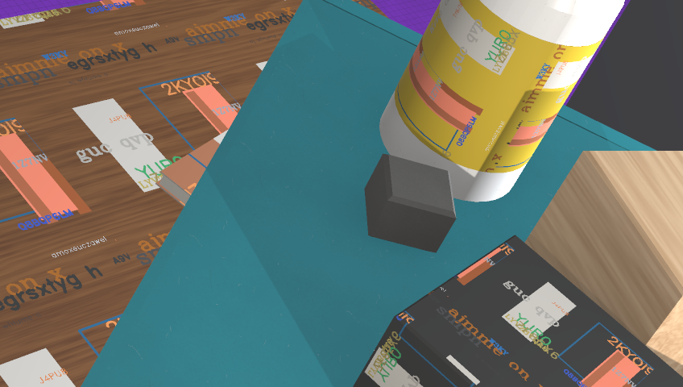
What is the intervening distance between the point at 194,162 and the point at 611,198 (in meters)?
0.561

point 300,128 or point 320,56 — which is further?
point 320,56

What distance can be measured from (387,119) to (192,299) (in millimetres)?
130

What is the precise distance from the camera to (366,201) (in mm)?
541

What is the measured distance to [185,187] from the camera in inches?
39.38

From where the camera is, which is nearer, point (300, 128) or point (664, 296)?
point (664, 296)

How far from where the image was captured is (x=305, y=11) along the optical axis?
61.9 cm

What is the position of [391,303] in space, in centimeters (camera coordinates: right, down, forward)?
(1.6, 3.6, 51.0)

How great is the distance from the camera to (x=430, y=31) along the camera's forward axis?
21.66 inches

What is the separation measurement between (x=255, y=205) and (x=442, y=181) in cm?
6.7

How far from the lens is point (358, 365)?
0.483 meters

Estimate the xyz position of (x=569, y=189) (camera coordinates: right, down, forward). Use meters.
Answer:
(0.075, -0.001, 0.510)

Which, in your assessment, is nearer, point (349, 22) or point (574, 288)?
point (574, 288)

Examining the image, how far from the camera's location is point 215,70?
1125mm

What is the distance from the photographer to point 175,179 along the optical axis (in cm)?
100.2

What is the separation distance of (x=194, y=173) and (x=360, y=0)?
0.316 metres

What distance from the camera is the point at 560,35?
51.9 cm
